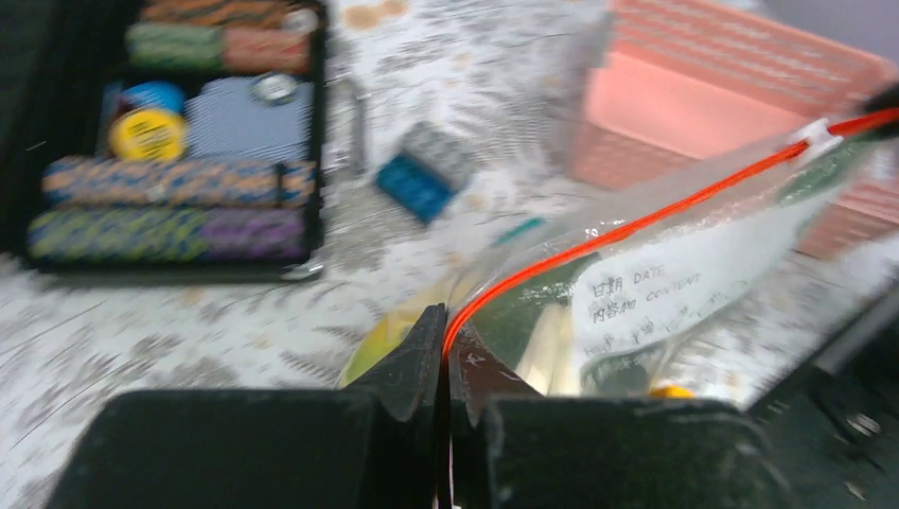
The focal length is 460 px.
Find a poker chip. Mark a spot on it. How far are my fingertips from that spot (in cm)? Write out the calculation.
Where the fingertips would meet: pixel (444, 316), depth ≈ 14.9 cm
Poker chip: pixel (276, 85), depth ≈ 40.2 cm
Ahead = object depth - fingertip depth = 40.2 - 14.9 = 25.3 cm
Right of the fingertips ≈ -15.4 cm
Down from the fingertips ≈ -17.3 cm
Straight-line distance = √(ahead² + right² + down²) = √(25.3² + (-15.4)² + (-17.3)²) = 34.3 cm
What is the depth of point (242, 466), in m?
0.030
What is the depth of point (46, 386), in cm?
30.8
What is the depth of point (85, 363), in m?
0.316
